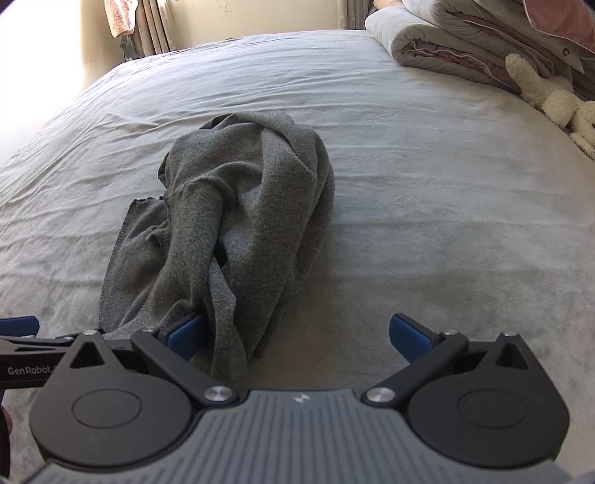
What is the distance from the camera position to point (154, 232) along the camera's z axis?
8.10 inches

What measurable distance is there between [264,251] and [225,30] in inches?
101.02

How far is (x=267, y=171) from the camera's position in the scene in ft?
0.474

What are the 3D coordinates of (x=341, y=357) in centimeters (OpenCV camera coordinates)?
(2.5, 6.5, 15.4)

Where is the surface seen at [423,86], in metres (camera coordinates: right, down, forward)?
(0.240, -0.313, 0.436)

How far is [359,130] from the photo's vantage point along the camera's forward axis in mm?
323

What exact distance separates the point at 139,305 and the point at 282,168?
0.477 feet

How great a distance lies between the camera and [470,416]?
4.3cm

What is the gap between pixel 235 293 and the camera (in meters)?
0.125

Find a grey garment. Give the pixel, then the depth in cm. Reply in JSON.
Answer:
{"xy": [238, 223], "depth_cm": 14.2}

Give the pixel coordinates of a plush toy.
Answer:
(554,97)

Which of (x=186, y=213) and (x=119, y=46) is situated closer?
(x=186, y=213)

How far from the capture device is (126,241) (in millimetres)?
220

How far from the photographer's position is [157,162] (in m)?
0.316

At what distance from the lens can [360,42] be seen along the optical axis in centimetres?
78.6

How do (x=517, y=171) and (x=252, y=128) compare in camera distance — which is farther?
(x=517, y=171)

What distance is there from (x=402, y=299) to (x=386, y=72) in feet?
1.768

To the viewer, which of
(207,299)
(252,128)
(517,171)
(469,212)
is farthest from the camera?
(517,171)

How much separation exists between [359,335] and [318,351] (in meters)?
0.027
